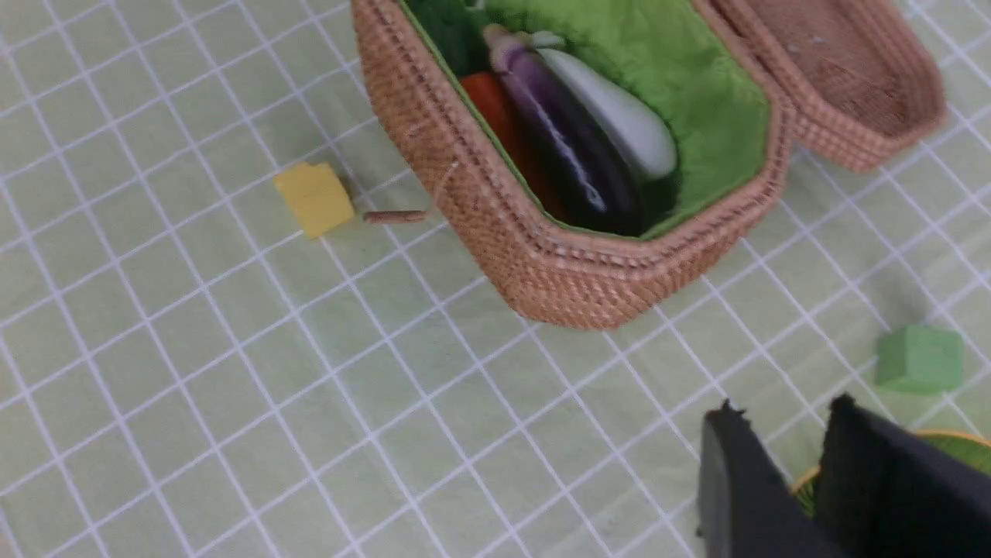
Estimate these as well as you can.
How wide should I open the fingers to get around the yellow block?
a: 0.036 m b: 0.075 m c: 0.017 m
a
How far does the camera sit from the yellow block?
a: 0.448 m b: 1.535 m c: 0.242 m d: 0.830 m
a
